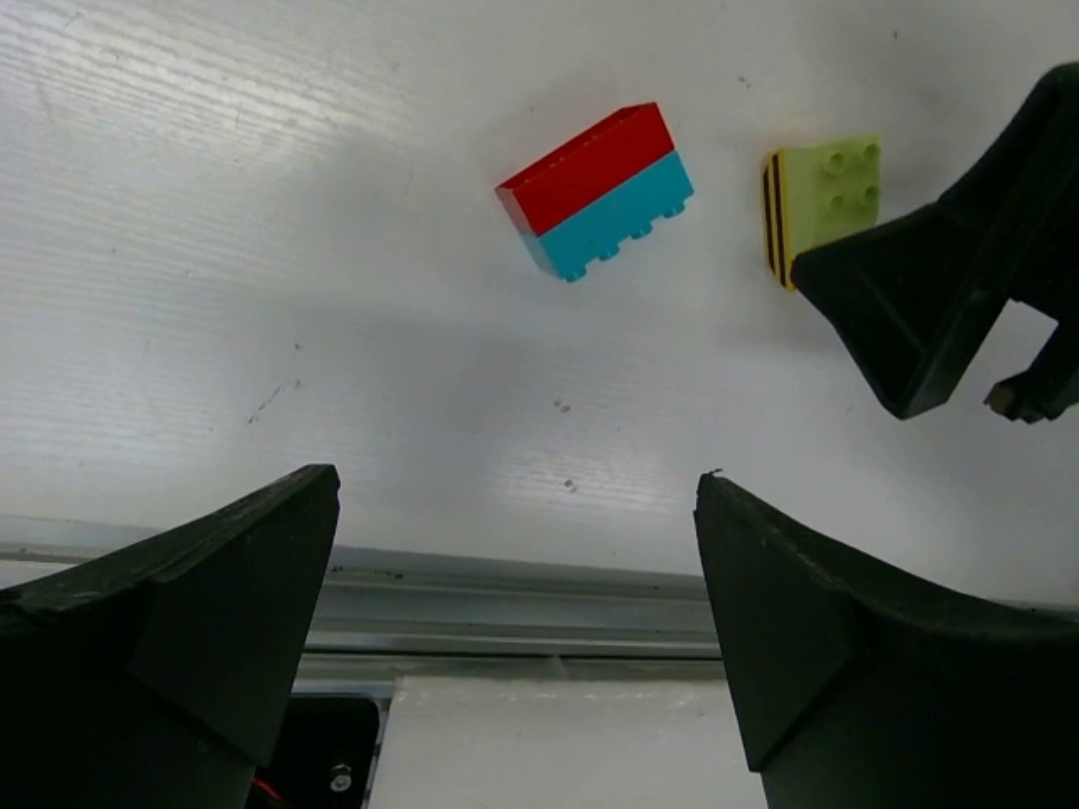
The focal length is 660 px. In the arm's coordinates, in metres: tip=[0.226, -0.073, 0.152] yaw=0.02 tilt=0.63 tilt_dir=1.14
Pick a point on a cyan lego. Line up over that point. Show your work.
Cyan lego: pixel (624, 214)
Where the gripper would land: (424, 346)
Gap right in the picture ≈ 0.074 m
Gap up in the picture ≈ 0.054 m
Picture right, in the arm's axes = (cos(yaw), sin(yaw)) = (cos(0.02), sin(0.02)) = (1.000, 0.020)
Picture up, in the arm's axes = (-sin(yaw), cos(yaw)) = (-0.020, 1.000)
Move = gap right · picture right + gap up · picture up = 0.074 · (1.000, 0.020) + 0.054 · (-0.020, 1.000) = (0.073, 0.055) m
New position = tip + move = (0.226, -0.073) + (0.073, 0.055) = (0.299, -0.018) m
Length of the move = √(0.073² + 0.055²) = 0.091 m
Lined up before the move (within 0.02 m)? 0.091 ≥ 0.02, so no
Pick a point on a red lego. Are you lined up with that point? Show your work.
Red lego: pixel (628, 142)
Where the gripper would land: (424, 346)
Gap right in the picture ≈ 0.075 m
Gap up in the picture ≈ 0.080 m
Picture right, in the arm's axes = (cos(yaw), sin(yaw)) = (cos(0.02), sin(0.02)) = (1.000, 0.020)
Picture up, in the arm's axes = (-sin(yaw), cos(yaw)) = (-0.020, 1.000)
Move = gap right · picture right + gap up · picture up = 0.075 · (1.000, 0.020) + 0.080 · (-0.020, 1.000) = (0.073, 0.082) m
New position = tip + move = (0.226, -0.073) + (0.073, 0.082) = (0.299, 0.009) m
Length of the move = √(0.073² + 0.082²) = 0.110 m
Lined up (within 0.02 m)? 0.110 ≥ 0.02, so no
